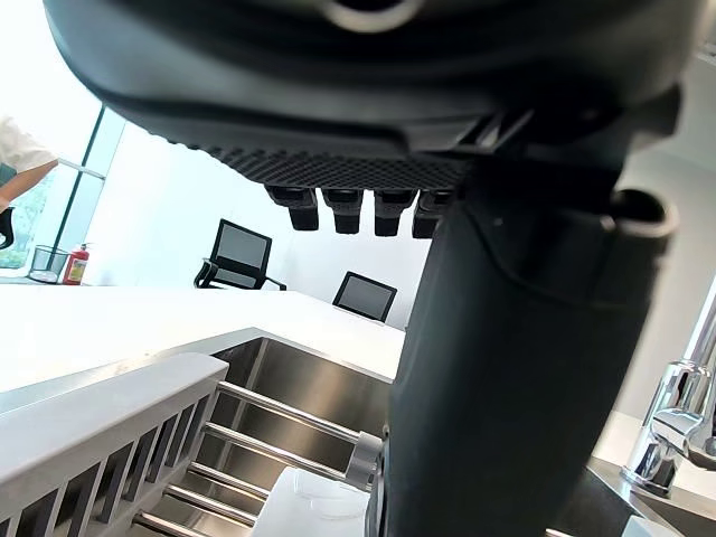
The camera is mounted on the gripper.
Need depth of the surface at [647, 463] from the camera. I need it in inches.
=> ~12.7 inches
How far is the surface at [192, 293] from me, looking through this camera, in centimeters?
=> ~54.1 centimeters
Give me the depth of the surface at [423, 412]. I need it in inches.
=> ~2.1 inches
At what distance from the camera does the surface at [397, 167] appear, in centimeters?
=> ~6.4 centimeters
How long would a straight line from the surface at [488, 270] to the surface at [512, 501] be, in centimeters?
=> ~3.5 centimeters
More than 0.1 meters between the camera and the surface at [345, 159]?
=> no
